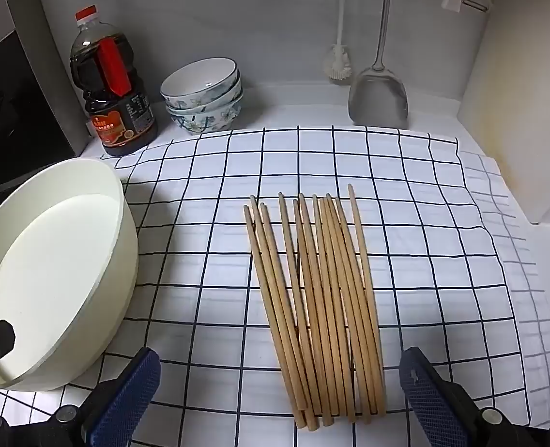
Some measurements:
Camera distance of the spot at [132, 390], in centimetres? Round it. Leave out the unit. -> 8
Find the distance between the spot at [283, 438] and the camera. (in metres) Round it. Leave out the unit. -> 0.19
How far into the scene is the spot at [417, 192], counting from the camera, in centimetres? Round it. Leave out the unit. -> 35
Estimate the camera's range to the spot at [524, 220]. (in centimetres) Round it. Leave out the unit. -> 32
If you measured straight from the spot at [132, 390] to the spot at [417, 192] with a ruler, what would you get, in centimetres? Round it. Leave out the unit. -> 36
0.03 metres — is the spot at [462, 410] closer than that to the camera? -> no
